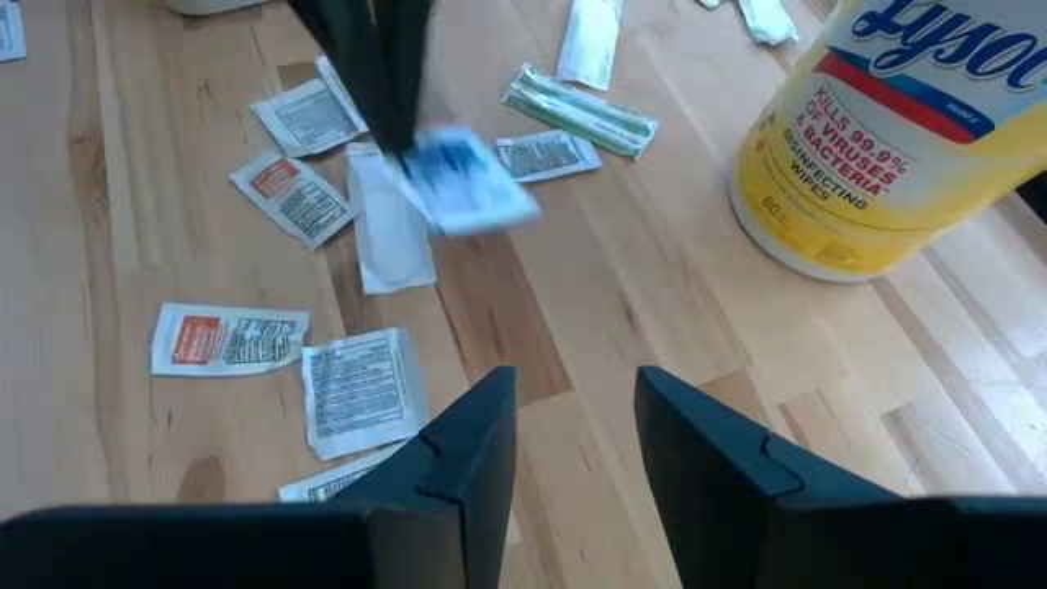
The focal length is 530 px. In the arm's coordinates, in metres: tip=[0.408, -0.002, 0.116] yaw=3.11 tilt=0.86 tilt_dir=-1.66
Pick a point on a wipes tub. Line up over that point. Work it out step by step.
Wipes tub: pixel (892, 123)
Where the gripper would land: (536, 483)
Offset right in the image: about 0.127 m
Offset up in the image: about 0.116 m
Image right, in the arm's axes = (cos(yaw), sin(yaw)) = (cos(3.11), sin(3.11)) = (-1.000, 0.032)
Image up, in the arm's axes = (-sin(yaw), cos(yaw)) = (-0.032, -1.000)
Move = offset right * image right + offset up * image up = 0.127 * (-1.000, 0.032) + 0.116 * (-0.032, -1.000) = (-0.131, -0.112) m
New position = tip + move = (0.408, -0.002) + (-0.131, -0.112) = (0.277, -0.114) m
Distance to move = sqrt((-0.131)^2 + (-0.112)^2) = 0.172 m
Lined up already (within 0.02 m)? 0.172 >= 0.02, so no
